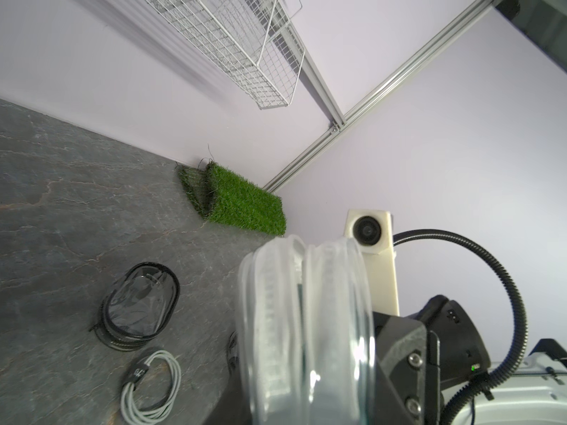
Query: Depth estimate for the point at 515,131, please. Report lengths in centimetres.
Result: 63.4
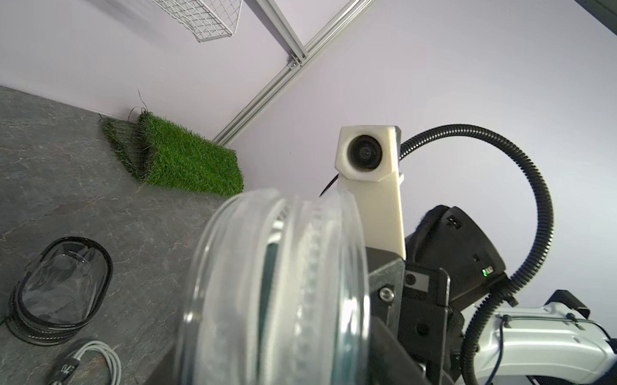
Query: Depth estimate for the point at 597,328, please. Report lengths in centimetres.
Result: 32.0
